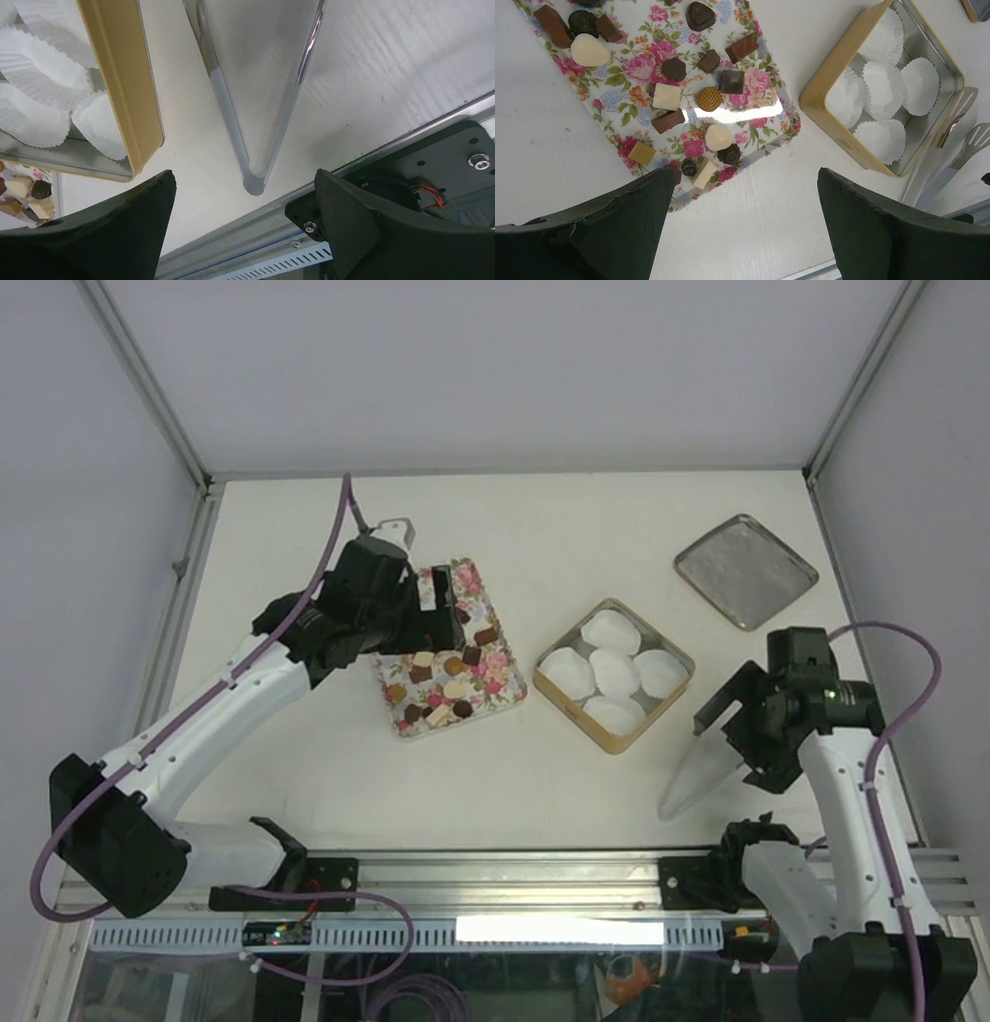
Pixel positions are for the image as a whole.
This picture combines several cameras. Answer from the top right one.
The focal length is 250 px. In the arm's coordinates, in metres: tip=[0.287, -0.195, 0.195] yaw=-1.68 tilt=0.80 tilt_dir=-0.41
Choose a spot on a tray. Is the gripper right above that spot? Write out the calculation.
Tray: pixel (638, 68)
Going straight down, the gripper lands at: (705, 142)
Offset right in the image ≈ -0.073 m
Offset up in the image ≈ 0.084 m
Image right, in the arm's axes = (cos(yaw), sin(yaw)) = (cos(-1.68), sin(-1.68)) = (-0.109, -0.994)
Image up, in the arm's axes = (-sin(yaw), cos(yaw)) = (0.994, -0.109)
Move = offset right * image right + offset up * image up = -0.073 * (-0.109, -0.994) + 0.084 * (0.994, -0.109) = (0.091, 0.063) m
Target = tip + move = (0.287, -0.195) + (0.091, 0.063) = (0.378, -0.132) m
Length of the move = sqrt(0.091^2 + 0.063^2) = 0.111 m
Lined up (within 0.02 m)? 0.111 >= 0.02, so no
